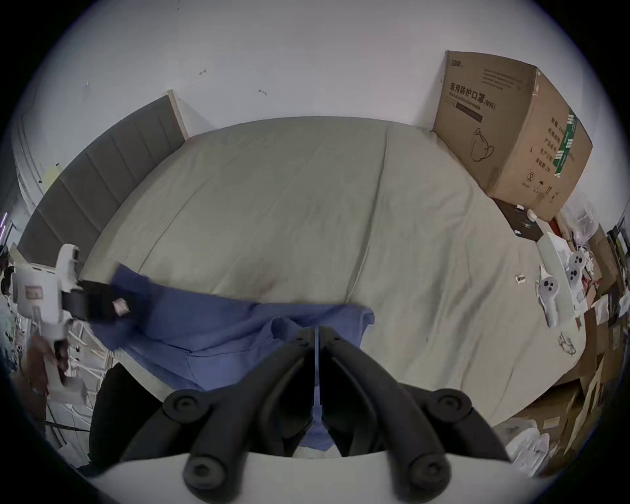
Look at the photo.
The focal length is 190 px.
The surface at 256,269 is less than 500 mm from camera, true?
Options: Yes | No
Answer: Yes
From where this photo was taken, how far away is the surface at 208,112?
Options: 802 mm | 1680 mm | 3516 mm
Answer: 802 mm
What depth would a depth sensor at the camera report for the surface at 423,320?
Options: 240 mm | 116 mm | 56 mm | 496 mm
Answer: 240 mm
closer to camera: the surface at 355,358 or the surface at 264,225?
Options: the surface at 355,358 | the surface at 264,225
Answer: the surface at 355,358
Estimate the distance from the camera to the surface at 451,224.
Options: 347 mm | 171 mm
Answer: 347 mm
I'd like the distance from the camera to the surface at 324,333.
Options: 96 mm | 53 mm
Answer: 96 mm
